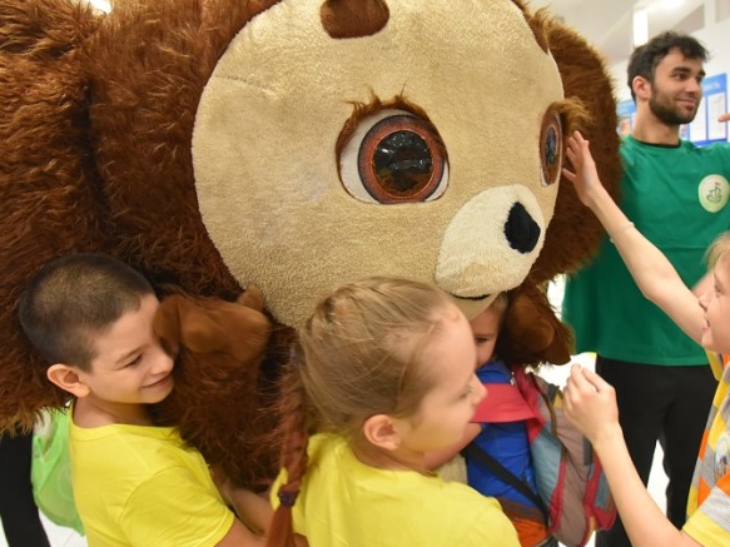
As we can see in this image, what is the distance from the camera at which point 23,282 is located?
3.07 feet

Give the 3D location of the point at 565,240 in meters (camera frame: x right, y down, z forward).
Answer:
(0.41, -0.07, 1.31)

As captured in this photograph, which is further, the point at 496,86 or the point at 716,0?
the point at 716,0

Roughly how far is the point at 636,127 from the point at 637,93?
0.11 meters

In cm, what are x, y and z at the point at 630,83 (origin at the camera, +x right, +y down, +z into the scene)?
(80, -58, 190)

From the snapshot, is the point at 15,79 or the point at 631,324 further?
the point at 631,324

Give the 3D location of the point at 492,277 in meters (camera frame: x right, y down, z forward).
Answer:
(0.18, 0.01, 0.90)

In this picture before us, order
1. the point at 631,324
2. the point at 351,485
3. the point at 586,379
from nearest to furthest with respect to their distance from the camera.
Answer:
1. the point at 351,485
2. the point at 586,379
3. the point at 631,324

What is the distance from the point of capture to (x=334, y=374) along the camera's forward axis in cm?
74

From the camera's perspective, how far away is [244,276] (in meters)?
0.96

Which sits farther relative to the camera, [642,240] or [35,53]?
[642,240]

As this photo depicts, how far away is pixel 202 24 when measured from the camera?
90 centimetres

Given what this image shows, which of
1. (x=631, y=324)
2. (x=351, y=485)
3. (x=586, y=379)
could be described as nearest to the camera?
(x=351, y=485)

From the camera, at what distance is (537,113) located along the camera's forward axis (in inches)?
39.2

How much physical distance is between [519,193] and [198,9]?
1.71 ft

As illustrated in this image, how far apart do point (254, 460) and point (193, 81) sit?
22.5 inches

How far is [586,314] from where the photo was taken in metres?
1.75

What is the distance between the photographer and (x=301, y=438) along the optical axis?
0.85 m

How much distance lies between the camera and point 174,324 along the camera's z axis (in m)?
0.93

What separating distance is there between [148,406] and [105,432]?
0.12 m

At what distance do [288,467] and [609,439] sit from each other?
0.44 m

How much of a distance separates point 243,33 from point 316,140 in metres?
0.18

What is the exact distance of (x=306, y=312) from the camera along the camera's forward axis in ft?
3.13
